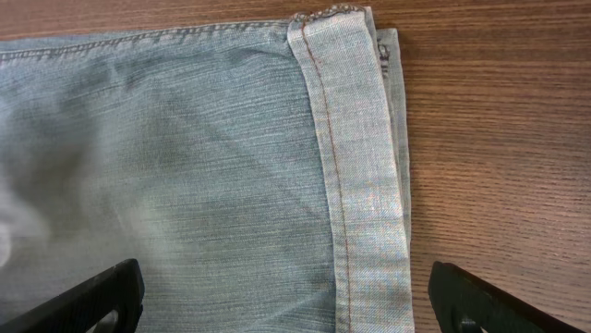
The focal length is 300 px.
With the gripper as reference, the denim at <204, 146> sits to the left.
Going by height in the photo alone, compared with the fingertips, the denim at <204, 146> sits higher.
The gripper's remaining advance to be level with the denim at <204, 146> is 8.7 centimetres.
